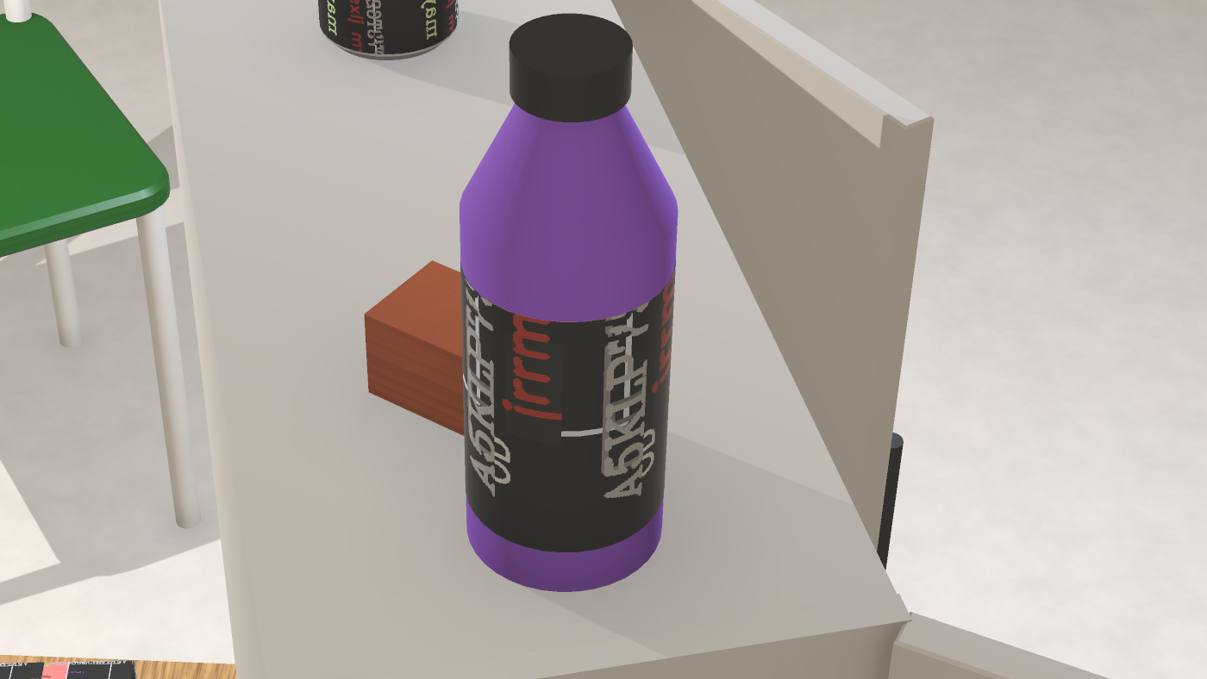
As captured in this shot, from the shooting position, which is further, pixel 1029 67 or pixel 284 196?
pixel 1029 67

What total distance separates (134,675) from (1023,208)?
79.39 inches

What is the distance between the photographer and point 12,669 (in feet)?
4.012

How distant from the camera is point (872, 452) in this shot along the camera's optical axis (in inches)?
35.45

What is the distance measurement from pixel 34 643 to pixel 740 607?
1.863 meters

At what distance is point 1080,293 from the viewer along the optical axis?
2.873 m

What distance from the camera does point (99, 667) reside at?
1.225 m

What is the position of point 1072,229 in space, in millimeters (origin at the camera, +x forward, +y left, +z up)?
(2988, -636, 149)

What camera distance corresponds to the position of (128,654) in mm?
2327

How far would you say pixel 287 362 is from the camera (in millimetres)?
686

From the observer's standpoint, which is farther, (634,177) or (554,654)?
(554,654)

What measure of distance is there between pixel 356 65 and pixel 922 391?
194.5 cm

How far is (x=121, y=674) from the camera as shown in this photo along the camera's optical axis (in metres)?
1.221

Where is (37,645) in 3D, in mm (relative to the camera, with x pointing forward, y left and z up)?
(2334, 599, -325)

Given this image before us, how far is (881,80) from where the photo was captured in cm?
328.7

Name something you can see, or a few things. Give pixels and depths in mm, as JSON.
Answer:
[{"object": "bottle", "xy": [566, 318], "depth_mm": 550}]

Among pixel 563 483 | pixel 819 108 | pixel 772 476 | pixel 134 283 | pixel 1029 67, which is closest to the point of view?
pixel 563 483

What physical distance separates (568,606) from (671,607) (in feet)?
0.092
